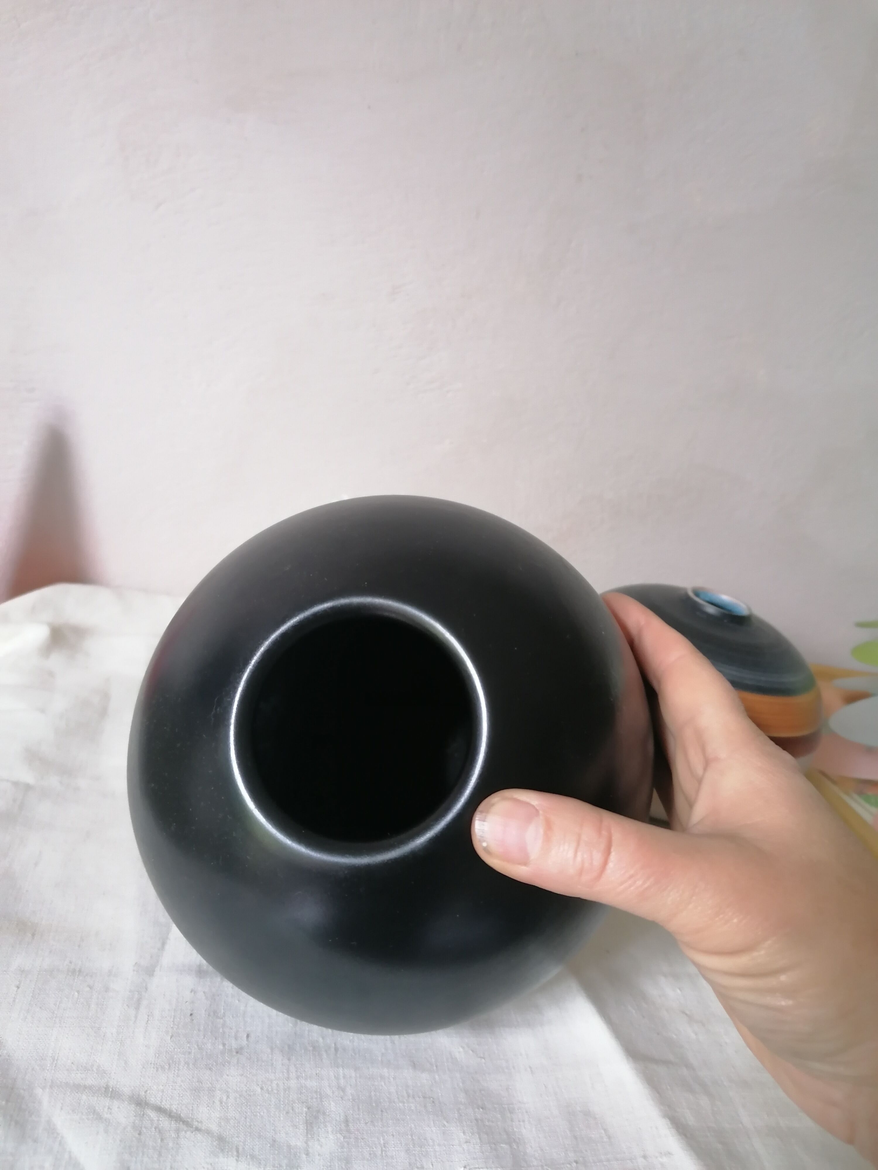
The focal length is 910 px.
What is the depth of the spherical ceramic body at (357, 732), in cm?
27.6
